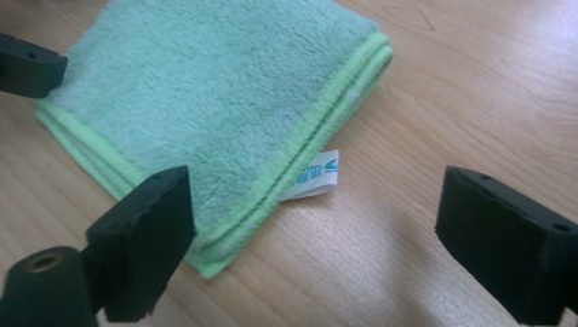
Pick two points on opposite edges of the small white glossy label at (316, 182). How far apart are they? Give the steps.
True size ≈ 1.2 cm
Edges: (304, 170), (325, 191)
Size in the image = √((325 − 304)² + (191 − 170)²) = 30 px
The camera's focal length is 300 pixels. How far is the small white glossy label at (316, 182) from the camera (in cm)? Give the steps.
Distance = focal length × true size ÷ size in the image = 300 × 1.2 ÷ 30 = 12.0 cm
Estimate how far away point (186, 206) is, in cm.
8.4
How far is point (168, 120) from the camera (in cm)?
11.9
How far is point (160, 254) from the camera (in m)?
0.071
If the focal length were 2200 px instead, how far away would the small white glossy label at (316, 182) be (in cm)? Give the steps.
Distance = focal length × true size ÷ size in the image = 2200 × 1.2 ÷ 30 = 88.0 cm
